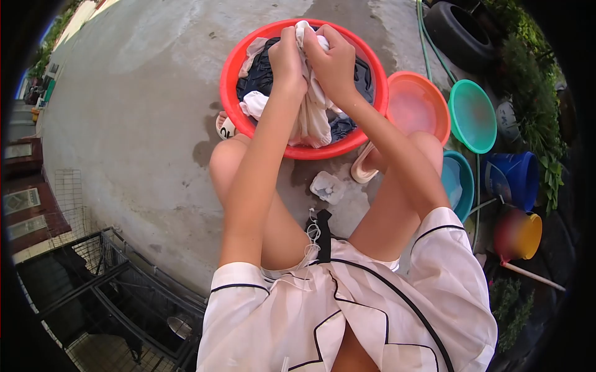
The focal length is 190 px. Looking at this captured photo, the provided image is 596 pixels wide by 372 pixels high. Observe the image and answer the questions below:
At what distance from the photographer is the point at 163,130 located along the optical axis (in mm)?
768

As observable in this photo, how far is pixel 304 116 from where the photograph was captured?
390mm

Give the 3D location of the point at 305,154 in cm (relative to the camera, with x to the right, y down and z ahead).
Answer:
(3.4, -8.8, 56.4)

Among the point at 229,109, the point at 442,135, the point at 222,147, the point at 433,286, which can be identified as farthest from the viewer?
the point at 442,135

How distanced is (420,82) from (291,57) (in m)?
0.774

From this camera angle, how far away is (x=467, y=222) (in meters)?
0.771

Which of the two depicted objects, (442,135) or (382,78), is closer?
(382,78)

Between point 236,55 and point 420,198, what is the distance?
71.9 cm

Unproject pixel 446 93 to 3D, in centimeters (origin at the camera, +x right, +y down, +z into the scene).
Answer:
(87.0, -51.9, 73.6)

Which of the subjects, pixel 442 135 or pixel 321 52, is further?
pixel 442 135

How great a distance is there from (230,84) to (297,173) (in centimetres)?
42.2

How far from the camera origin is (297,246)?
16.38 inches

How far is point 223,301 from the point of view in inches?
7.06

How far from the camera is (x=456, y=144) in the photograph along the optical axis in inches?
29.83

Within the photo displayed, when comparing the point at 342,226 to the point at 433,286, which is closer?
the point at 433,286

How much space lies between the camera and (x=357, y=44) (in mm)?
559

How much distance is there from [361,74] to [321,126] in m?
0.331

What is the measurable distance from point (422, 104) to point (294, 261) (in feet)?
2.769

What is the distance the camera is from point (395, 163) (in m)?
0.236

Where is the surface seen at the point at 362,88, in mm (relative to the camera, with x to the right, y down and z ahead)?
(243, -343, 593)

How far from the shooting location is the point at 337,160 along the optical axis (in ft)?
2.486

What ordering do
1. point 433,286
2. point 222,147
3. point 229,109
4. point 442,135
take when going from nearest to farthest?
point 433,286 < point 222,147 < point 229,109 < point 442,135

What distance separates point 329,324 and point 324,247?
0.932ft
